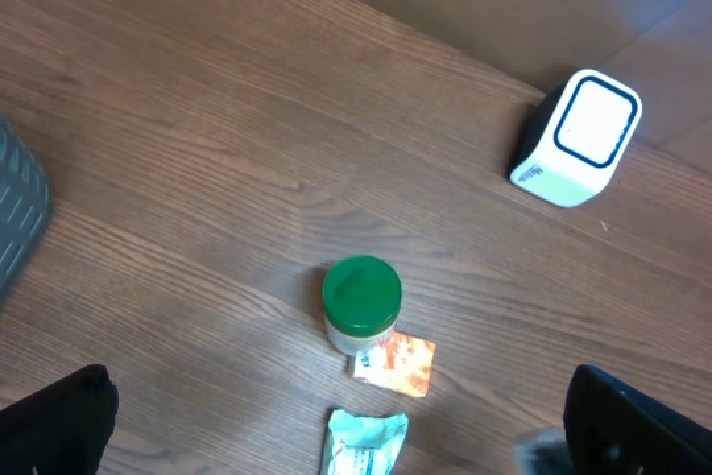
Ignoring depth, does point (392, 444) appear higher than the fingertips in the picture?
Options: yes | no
no
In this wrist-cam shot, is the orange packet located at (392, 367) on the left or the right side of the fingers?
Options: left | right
right
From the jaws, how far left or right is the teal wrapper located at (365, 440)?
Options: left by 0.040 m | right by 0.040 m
right by 0.040 m
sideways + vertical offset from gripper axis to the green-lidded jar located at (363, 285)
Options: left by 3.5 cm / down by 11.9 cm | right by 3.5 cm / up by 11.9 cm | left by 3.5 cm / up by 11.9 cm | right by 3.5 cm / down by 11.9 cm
right by 3.5 cm / down by 11.9 cm
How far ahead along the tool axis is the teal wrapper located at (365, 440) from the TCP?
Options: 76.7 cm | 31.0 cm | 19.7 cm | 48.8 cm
19.7 cm
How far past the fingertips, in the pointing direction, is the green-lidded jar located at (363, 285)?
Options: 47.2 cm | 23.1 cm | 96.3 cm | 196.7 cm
23.1 cm
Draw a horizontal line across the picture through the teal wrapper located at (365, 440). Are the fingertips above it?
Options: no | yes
yes
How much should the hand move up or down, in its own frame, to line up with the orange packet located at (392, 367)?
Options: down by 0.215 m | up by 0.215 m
down by 0.215 m
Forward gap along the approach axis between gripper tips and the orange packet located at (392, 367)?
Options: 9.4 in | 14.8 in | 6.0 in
9.4 in
